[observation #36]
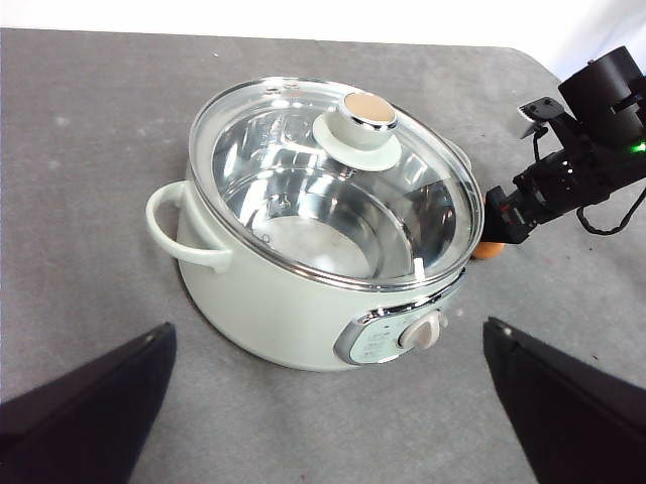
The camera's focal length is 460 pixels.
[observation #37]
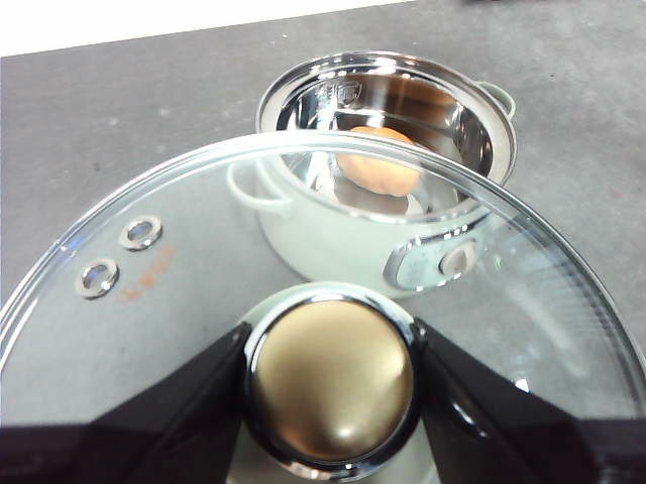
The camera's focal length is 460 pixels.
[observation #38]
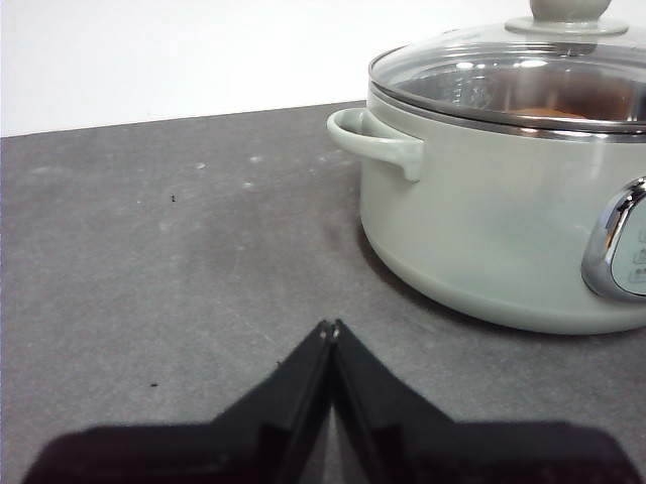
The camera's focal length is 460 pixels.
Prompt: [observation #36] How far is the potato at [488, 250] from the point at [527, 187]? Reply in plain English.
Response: The point at [527, 187] lies at a distance from the potato at [488, 250] of about 95 millimeters.

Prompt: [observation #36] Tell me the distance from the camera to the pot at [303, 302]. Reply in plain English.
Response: In camera coordinates, the pot at [303, 302] has a depth of 301 millimeters.

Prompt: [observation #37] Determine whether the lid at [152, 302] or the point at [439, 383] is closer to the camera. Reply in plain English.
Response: For the lid at [152, 302] versus the point at [439, 383], closer to the camera is the point at [439, 383].

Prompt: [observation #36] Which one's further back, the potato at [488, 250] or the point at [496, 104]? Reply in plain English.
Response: From the camera's viewpoint, the farther of the potato at [488, 250] and the point at [496, 104] is the point at [496, 104].

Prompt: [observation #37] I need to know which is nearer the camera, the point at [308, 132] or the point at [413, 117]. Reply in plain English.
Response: For the point at [308, 132] versus the point at [413, 117], closer to the camera is the point at [308, 132].

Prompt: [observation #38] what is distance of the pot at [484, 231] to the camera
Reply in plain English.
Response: The distance between the lens and the pot at [484, 231] is 247 millimeters.

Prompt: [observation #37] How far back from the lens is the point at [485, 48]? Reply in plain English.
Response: Measured from the camera, the point at [485, 48] is 778 millimeters away.

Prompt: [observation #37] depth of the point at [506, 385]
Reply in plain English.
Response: The distance between the camera and the point at [506, 385] comes out to 91 millimeters.

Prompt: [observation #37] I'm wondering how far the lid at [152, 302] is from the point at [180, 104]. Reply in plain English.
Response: Straight-line distance, the point at [180, 104] to the lid at [152, 302]: 511 millimeters.

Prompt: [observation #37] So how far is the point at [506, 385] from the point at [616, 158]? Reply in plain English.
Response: A string stretched from the point at [506, 385] to the point at [616, 158] would measure 654 millimeters.

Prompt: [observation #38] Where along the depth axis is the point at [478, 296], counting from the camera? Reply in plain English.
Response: The distance between the camera and the point at [478, 296] comes out to 269 millimeters.

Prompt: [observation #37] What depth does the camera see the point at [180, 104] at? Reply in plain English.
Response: Seen from the camera, the point at [180, 104] lies at a depth of 635 millimeters.

